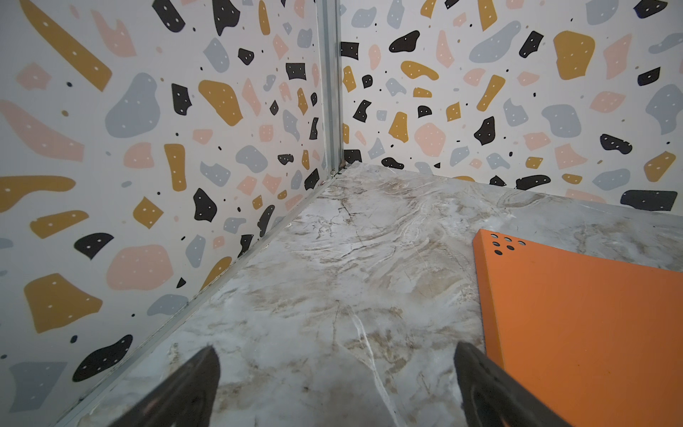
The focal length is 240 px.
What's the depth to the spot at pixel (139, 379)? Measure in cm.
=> 20.1
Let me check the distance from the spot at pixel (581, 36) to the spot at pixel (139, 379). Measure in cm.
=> 61.6
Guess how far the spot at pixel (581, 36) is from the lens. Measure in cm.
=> 31.6
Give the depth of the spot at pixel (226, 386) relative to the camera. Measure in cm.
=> 19.3
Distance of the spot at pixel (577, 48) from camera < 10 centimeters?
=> No.
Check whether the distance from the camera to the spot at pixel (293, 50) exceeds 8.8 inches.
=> Yes.
